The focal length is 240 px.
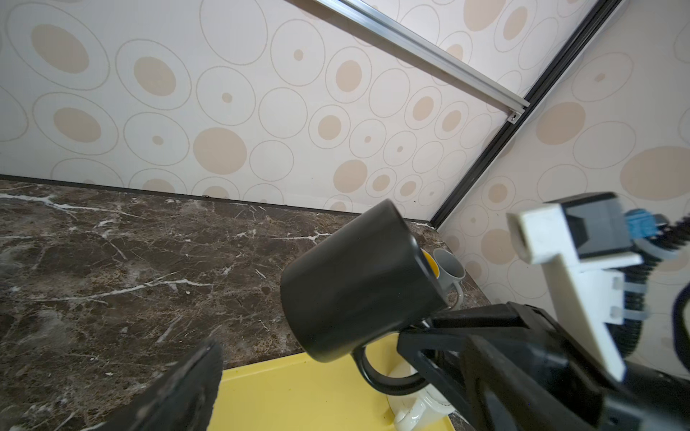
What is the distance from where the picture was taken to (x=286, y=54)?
45.6 centimetres

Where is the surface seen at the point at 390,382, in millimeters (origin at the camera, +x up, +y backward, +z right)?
(-120, -186, 37)

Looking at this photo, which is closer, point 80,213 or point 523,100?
point 80,213

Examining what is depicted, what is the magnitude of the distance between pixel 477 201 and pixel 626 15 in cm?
50.5

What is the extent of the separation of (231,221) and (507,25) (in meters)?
0.74

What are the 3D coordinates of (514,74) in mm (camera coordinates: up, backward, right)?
(347, -632, 451)

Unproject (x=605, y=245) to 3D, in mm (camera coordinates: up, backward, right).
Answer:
(-14, -126, 137)

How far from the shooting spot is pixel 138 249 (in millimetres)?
406

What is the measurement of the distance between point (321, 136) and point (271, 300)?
1.196 feet

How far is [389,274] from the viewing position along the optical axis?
0.474 feet

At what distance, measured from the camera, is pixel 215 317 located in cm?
37.7

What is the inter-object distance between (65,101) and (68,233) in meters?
0.20

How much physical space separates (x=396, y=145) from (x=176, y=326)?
2.002ft

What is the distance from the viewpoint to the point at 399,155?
2.303ft

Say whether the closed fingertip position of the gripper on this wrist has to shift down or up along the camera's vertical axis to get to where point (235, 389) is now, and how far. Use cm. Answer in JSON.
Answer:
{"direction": "down", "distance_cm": 16.5}

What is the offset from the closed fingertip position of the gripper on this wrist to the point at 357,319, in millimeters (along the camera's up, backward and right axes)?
(-11, -61, 11)

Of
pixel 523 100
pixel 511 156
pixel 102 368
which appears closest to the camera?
pixel 102 368

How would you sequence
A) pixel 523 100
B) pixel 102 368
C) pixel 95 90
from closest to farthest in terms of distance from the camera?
1. pixel 102 368
2. pixel 95 90
3. pixel 523 100

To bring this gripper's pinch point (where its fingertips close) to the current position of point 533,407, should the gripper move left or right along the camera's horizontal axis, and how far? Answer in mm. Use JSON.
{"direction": "right", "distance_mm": 49}

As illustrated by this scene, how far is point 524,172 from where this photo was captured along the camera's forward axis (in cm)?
70.9

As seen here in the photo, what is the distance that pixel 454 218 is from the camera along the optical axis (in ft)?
2.96

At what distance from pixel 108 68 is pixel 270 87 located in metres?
0.25

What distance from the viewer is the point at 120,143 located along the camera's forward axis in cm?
45.8

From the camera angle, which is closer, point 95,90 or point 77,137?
point 95,90

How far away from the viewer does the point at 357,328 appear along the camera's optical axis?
0.16 meters

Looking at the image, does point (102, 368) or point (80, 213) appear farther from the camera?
point (80, 213)

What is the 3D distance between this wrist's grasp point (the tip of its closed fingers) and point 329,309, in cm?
6.4
